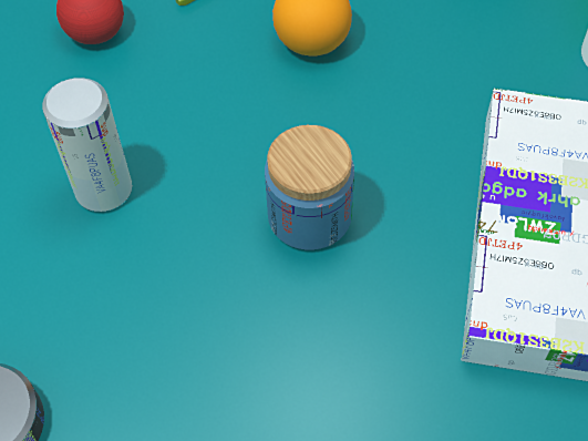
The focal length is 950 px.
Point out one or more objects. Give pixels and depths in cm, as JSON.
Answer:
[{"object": "jar", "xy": [309, 186], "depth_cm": 78.8}]

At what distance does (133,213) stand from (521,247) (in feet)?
1.166

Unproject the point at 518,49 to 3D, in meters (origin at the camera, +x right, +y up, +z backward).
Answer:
(0.238, 0.182, -0.992)

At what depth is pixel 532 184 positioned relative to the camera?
84.1 centimetres

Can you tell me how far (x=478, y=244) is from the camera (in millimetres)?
809

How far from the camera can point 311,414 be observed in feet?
2.565

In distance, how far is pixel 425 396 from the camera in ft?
2.586

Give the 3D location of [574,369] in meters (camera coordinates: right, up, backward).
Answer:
(0.233, -0.124, -0.777)

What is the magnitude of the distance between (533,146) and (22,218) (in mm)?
475

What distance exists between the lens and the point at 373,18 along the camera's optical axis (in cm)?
101.9

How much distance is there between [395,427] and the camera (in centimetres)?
77.4

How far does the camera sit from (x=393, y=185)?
2.959 ft

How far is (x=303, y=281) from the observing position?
84.8cm
